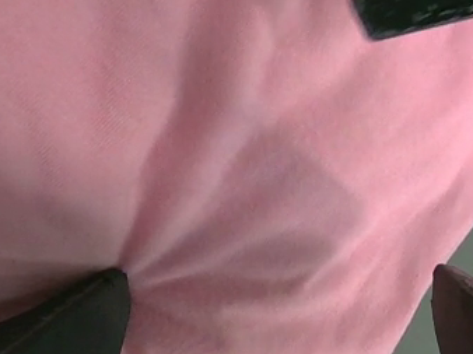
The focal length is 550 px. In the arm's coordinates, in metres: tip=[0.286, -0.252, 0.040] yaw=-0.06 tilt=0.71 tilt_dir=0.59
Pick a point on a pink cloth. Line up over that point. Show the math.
Pink cloth: pixel (86, 73)
Going straight down, the gripper lands at: (261, 269)
Offset right in the image ≈ -0.038 m
Offset up in the image ≈ 0.059 m
Image right, in the arm's axes = (cos(yaw), sin(yaw)) = (cos(-0.06), sin(-0.06)) = (0.998, -0.060)
Image up, in the arm's axes = (-sin(yaw), cos(yaw)) = (0.060, 0.998)
Move = offset right × image right + offset up × image up = -0.038 × (0.998, -0.060) + 0.059 × (0.060, 0.998) = (-0.034, 0.061) m
Target = tip + move = (0.286, -0.252) + (-0.034, 0.061) = (0.252, -0.191) m
Length of the move = √((-0.034)² + 0.061²) = 0.070 m
Lined up already (within 0.02 m)? 0.070 ≥ 0.02, so no
